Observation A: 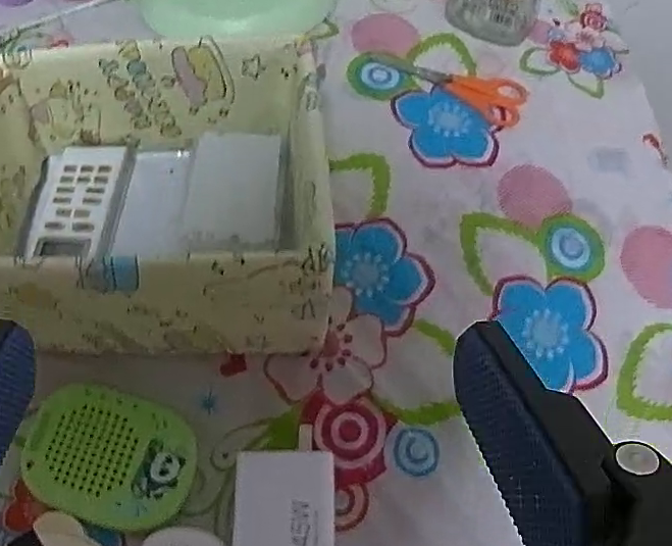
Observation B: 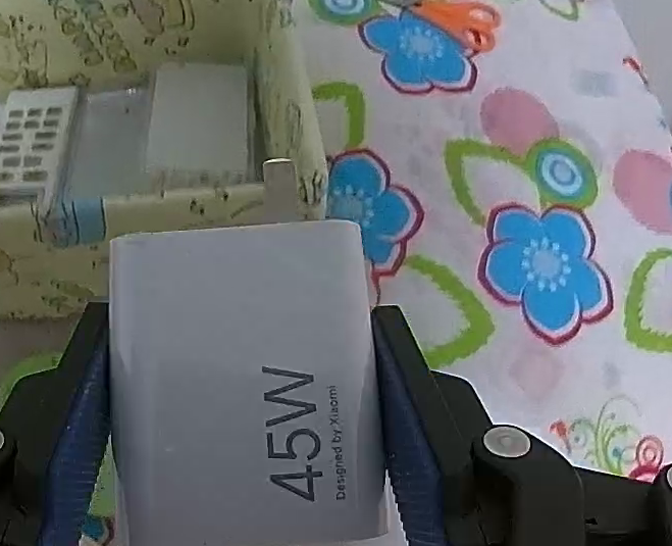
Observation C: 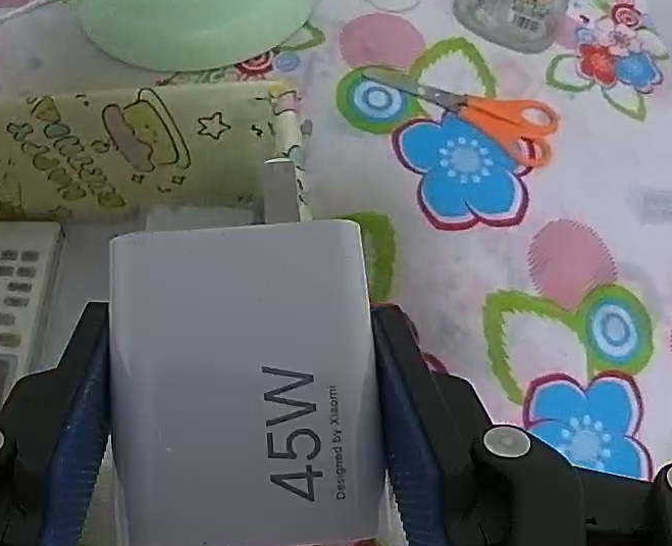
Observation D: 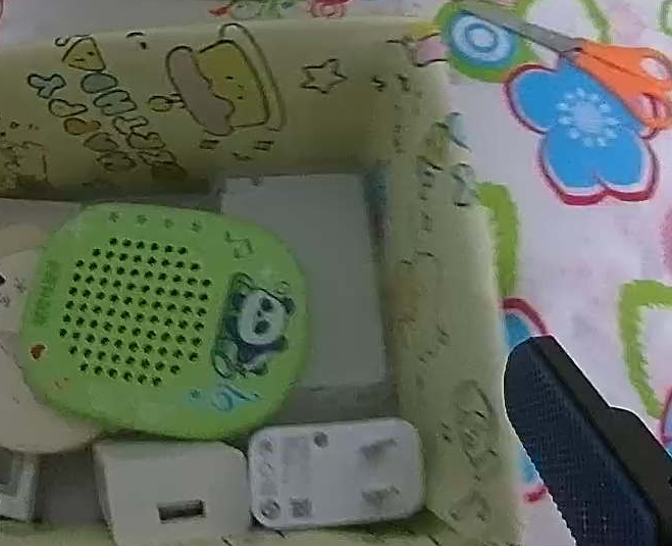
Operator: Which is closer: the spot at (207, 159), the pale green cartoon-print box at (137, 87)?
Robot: pale green cartoon-print box at (137, 87)
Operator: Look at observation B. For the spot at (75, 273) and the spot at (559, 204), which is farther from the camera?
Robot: spot at (559, 204)
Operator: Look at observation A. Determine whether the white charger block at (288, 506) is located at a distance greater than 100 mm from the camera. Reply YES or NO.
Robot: YES
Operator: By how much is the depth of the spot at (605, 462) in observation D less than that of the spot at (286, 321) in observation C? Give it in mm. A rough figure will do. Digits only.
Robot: 21
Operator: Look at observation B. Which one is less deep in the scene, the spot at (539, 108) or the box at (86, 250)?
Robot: box at (86, 250)
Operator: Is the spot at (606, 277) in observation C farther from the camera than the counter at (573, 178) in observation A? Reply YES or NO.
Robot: NO
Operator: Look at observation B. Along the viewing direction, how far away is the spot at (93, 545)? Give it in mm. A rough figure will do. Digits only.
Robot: 239
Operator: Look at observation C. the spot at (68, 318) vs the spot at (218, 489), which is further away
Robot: spot at (68, 318)
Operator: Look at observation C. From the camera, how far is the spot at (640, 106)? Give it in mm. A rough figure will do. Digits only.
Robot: 383
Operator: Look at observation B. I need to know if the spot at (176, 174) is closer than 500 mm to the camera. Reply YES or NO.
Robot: YES
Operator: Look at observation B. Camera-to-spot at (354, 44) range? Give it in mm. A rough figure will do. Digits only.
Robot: 395
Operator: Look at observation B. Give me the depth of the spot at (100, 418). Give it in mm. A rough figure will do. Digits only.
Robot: 98
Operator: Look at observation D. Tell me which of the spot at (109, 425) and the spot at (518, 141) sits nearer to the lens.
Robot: spot at (109, 425)
